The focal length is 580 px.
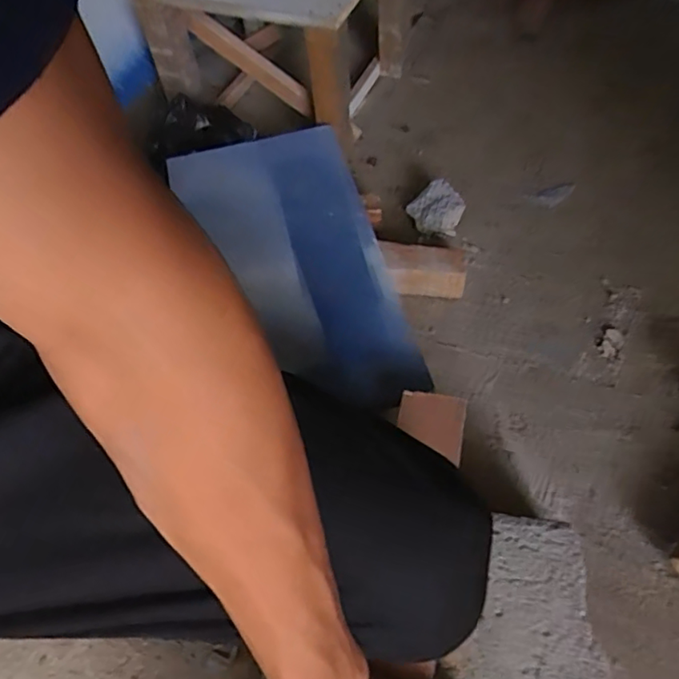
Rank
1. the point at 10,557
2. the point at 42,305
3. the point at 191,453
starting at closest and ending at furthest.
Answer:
the point at 42,305 < the point at 191,453 < the point at 10,557

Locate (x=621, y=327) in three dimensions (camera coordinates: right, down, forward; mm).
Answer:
(312, -13, 644)

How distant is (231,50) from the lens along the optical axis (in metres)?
0.779

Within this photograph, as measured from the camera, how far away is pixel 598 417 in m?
0.589

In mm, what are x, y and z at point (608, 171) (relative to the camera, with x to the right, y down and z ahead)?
(376, -234, 812)

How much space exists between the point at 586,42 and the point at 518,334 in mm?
590

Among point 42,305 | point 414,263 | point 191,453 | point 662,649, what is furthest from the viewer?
point 414,263

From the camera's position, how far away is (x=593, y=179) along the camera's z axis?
800 millimetres

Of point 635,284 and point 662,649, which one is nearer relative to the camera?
point 662,649

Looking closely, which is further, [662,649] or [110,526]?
[662,649]

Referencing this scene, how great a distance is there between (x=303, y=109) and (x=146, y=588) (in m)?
0.689

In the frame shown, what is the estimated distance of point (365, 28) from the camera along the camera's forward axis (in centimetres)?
95.6

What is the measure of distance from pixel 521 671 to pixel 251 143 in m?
0.636

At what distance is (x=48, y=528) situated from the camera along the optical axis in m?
0.311

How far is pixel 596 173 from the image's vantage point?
0.803 m

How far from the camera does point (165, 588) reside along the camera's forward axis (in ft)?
1.043

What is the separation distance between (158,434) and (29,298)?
6.5cm

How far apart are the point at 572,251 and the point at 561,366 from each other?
0.179 m

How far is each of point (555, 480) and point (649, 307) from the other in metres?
0.252

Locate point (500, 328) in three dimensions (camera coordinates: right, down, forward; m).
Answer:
(0.183, -0.012, 0.660)

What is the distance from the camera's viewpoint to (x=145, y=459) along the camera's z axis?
22.1cm

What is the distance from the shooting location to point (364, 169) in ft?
2.690

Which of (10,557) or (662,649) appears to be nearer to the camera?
(10,557)
